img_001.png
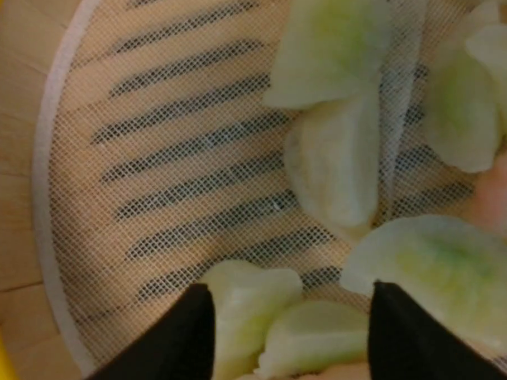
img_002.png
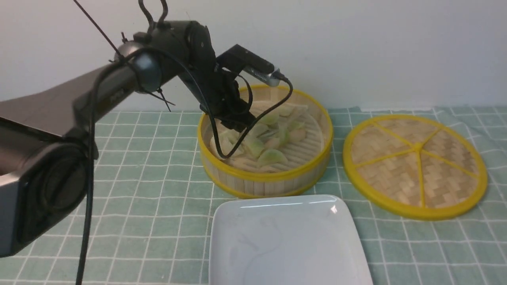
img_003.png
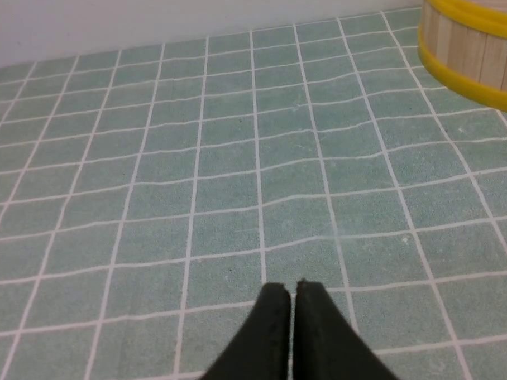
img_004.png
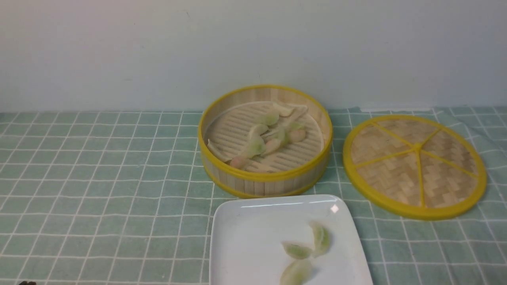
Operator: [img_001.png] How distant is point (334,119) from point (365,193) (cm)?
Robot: 2.4 centimetres
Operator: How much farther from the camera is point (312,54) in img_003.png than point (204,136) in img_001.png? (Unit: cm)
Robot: 32.9 centimetres
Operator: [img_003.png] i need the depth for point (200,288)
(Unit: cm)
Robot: 29.9 centimetres
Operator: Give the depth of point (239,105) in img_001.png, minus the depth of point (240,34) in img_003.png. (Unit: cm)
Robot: -38.3 centimetres
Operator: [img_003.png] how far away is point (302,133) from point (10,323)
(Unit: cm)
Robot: 23.9 centimetres
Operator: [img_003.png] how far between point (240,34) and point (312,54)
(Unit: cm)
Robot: 9.6 centimetres
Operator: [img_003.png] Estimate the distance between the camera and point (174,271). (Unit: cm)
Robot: 31.3 centimetres
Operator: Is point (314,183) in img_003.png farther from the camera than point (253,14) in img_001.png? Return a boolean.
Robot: true
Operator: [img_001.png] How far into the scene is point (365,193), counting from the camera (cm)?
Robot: 14.7 centimetres
